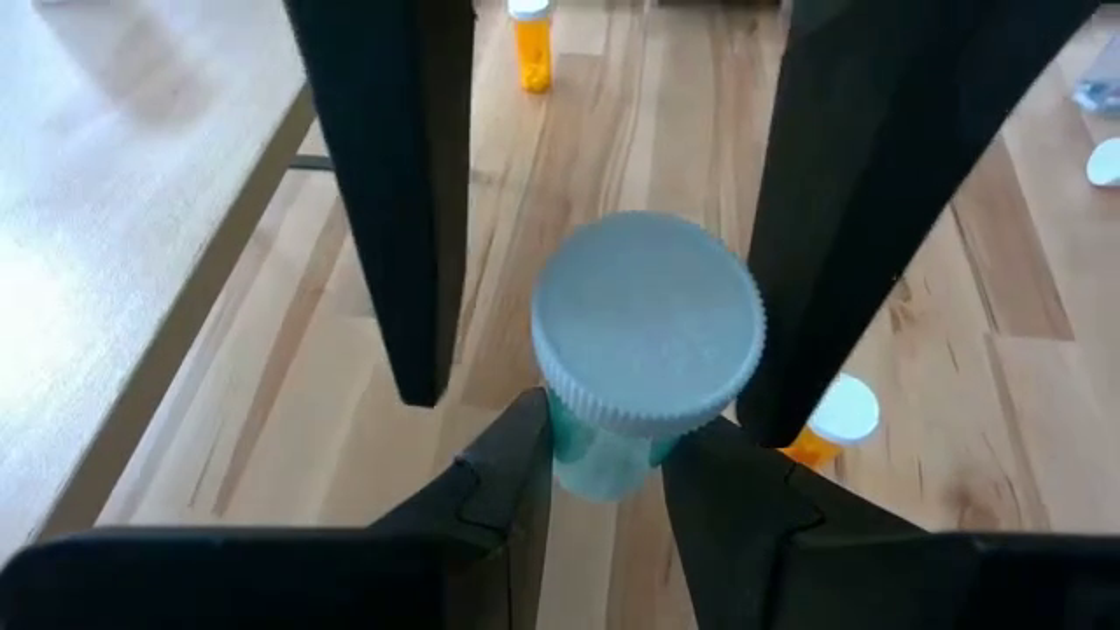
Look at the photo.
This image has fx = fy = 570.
Question: 0.46 inches wide hole, the white cap at pixel (648, 305) pass or not
Answer: Nope.

Question: what's the real distance the white cap at pixel (648, 305) to the bottle at pixel (531, 34)
Answer: 14.0 inches.

Question: which one is more distant the white cap at pixel (648, 305) or the bottle at pixel (531, 34)
Answer: The bottle.

